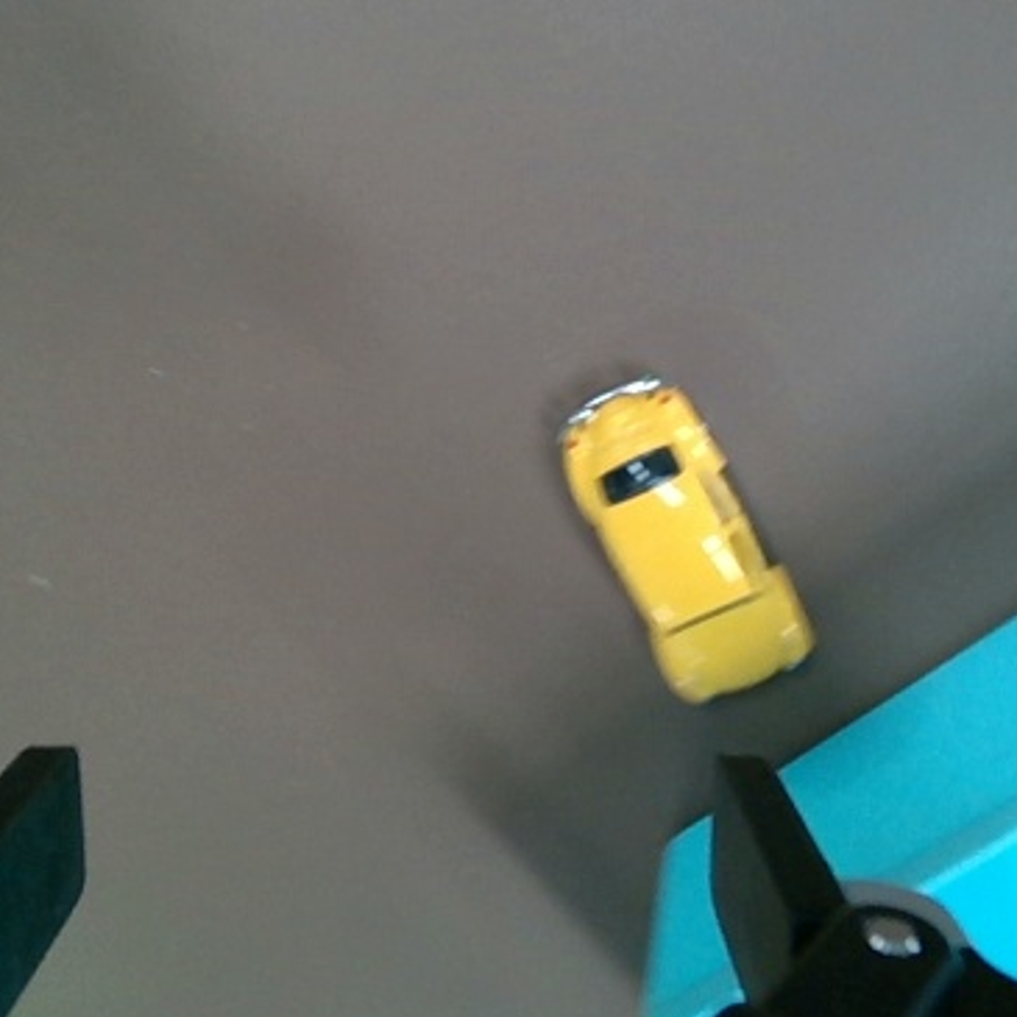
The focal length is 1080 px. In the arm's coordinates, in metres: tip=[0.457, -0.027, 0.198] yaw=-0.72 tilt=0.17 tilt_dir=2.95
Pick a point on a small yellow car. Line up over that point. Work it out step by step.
Small yellow car: at (723, 606)
Going straight down, the gripper lands at: (528, 443)
Error right in the image ≈ 0.064 m
Error up in the image ≈ -0.045 m
Image right, in the arm's axes = (cos(yaw), sin(yaw)) = (cos(-0.72), sin(-0.72)) = (0.752, -0.659)
Image up, in the arm's axes = (-sin(yaw), cos(yaw)) = (0.659, 0.752)
Move = error right × image right + error up × image up = 0.064 × (0.752, -0.659) + (-0.045) × (0.659, 0.752) = (0.018, -0.076) m
New position = tip + move = (0.457, -0.027) + (0.018, -0.076) = (0.475, -0.103) m
Length of the move = √(0.018² + (-0.076)²) = 0.078 m
Already lined up (within 0.02 m)? 0.078 ≥ 0.02, so no
